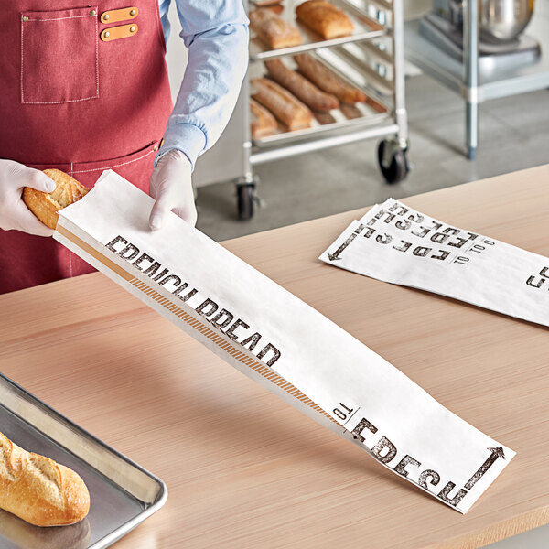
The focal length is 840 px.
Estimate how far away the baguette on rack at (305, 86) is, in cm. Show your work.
Opposite edges: (264, 62), (333, 109)
Real size ≈ 33.2 cm
Size in pixels = √((333 − 264)² + (109 − 62)²) = 83 px
Distance from the camera = focal length × real size / size in pixels = 840 × 33.2 / 83 = 336.0 cm
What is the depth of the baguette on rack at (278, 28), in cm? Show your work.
Opposite edges: (256, 8), (287, 47)
Real size ≈ 18.6 cm
Size in pixels = √((287 − 256)² + (47 − 8)²) = 50 px
Distance from the camera = focal length × real size / size in pixels = 840 × 18.6 / 50 = 312.5 cm
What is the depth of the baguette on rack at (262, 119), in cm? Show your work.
Opposite edges: (253, 99), (253, 139)
Real size ≈ 15.2 cm
Size in pixels = 139 − 99 = 40 px
Distance from the camera = focal length × real size / size in pixels = 840 × 15.2 / 40 = 319.2 cm
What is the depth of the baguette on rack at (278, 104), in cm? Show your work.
Opposite edges: (251, 80), (308, 127)
Real size ≈ 28.9 cm
Size in pixels = √((308 − 251)² + (127 − 80)²) = 74 px
Distance from the camera = focal length × real size / size in pixels = 840 × 28.9 / 74 = 328.1 cm
